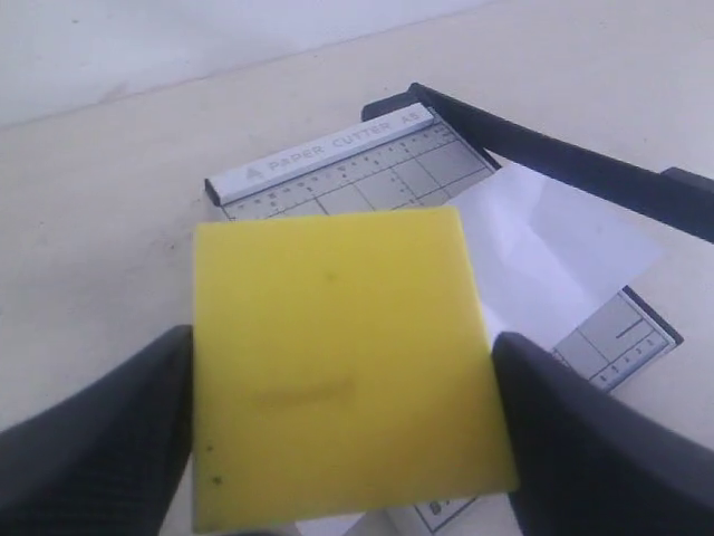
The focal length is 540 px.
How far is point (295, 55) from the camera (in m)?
0.473
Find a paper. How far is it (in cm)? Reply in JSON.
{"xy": [551, 250], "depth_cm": 32.3}
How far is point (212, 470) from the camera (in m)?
0.096
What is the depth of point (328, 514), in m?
0.095
